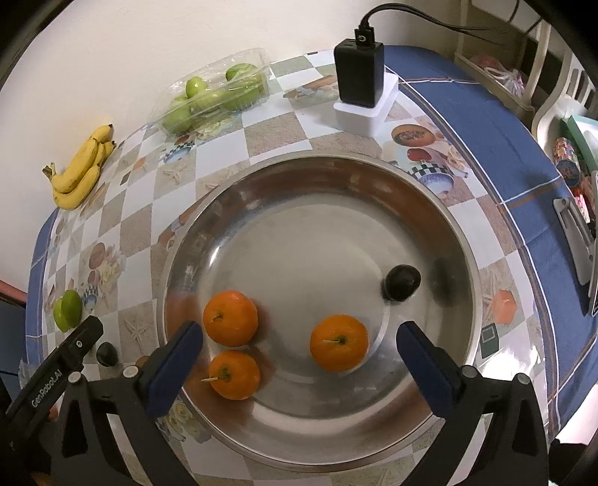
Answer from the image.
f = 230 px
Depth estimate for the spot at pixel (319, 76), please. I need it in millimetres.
Roughly 268 millimeters
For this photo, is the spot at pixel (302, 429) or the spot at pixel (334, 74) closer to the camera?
The spot at pixel (302, 429)
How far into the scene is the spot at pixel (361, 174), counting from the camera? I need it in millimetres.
Roughly 169 millimeters
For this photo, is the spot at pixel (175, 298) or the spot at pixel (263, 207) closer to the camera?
The spot at pixel (175, 298)
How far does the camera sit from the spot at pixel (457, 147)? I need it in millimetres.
Roughly 187 millimeters
